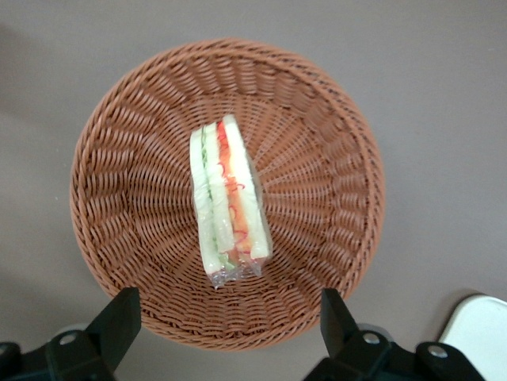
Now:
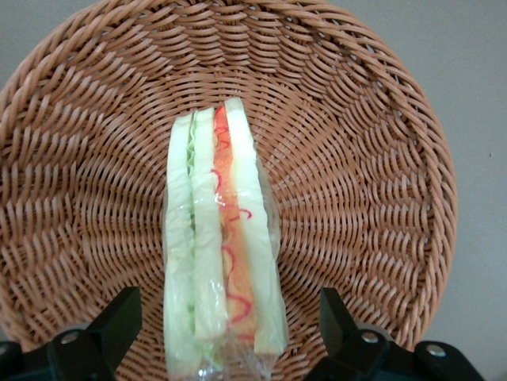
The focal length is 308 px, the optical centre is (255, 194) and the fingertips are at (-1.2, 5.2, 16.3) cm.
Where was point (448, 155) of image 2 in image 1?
[373, 138]
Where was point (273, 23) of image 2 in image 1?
[248, 64]
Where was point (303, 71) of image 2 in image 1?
[273, 91]
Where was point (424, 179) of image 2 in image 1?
[360, 156]
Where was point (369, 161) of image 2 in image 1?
[327, 147]
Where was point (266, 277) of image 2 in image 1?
[254, 218]
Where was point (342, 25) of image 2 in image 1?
[293, 62]
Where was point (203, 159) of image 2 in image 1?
[212, 156]
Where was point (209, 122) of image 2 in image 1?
[214, 133]
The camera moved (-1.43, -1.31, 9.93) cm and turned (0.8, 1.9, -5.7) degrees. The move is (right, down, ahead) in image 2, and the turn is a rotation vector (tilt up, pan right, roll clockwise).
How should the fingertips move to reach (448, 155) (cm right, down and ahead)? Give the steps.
Match in image 1: (373, 138)
Lens distortion: small
With the camera's turn undone = (373, 138) rotated by (-0.8, -1.9, 5.7) degrees = (366, 154)
Parallax in x = 366 − 448 = -82 px
Pixels from centre = 366 − 255 = 111 px
Depth = (focal length × move right − pixels from centre × move ahead) ÷ parallax = (308 × (-1.43) − 111 × 9.93) ÷ (-82) = (-440.44 − 1102.23) ÷ (-82) = -1542.67 ÷ (-82) = 18.8 cm
Right of the camera = (x − centre x) × depth ÷ focal length = (448 − 255) × 18.8 ÷ 308 = 11.8 cm
Down from the camera = (y − centre y) × depth ÷ focal length = (155 − 194) × 18.8 ÷ 308 = -2.4 cm
From the fingertips = (right, down, depth) − fingertips = (11.8, -2.4, 18.8) − (-1.2, 5.2, 16.3) = (13.0, -7.6, 2.5) cm
Between the fingers? no
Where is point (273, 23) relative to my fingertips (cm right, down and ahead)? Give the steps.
Match in image 1: (248, 64)
Lens distortion: small
With the camera's turn undone = (248, 64) rotated by (-0.8, -1.9, 5.7) degrees = (251, 68)
Parallax in y = 68 − 23 = 45 px
Pixels from centre = 68 − 194 = -126 px
Depth = (focal length × move down − pixels from centre × move ahead) ÷ parallax = (308 × (-1.31) − (-126) × 9.93) ÷ 45 = (-403.48 − (-1251.18)) ÷ 45 = 847.7 ÷ 45 = 18.8 cm
Right of the camera = (x − centre x) × depth ÷ focal length = (273 − 255) × 18.8 ÷ 308 = 1.1 cm
Down from the camera = (y − centre y) × depth ÷ focal length = (23 − 194) × 18.8 ÷ 308 = -10.4 cm
From the fingertips = (right, down, depth) − fingertips = (1.1, -10.4, 18.8) − (-1.2, 5.2, 16.3) = (2.3, -15.6, 2.5) cm
Between the fingers? no
